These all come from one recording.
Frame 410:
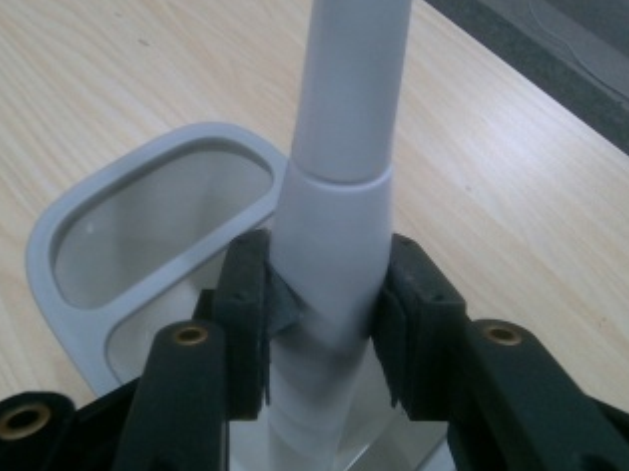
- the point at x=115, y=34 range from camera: 0.284m.
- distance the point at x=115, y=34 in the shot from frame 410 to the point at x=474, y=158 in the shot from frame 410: 0.254m.
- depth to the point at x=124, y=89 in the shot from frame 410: 0.268m.
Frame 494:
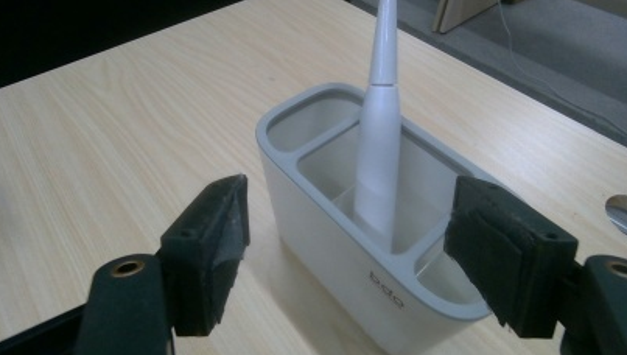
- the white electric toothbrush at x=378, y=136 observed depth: 0.184m.
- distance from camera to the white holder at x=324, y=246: 0.191m.
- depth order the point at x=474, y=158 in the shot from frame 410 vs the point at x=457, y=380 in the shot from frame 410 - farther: The point at x=474, y=158 in the shot from frame 410.
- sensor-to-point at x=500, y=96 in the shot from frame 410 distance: 0.317m.
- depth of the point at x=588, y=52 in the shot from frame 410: 1.287m.
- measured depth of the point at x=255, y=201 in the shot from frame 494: 0.295m.
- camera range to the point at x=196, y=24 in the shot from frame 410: 0.300m.
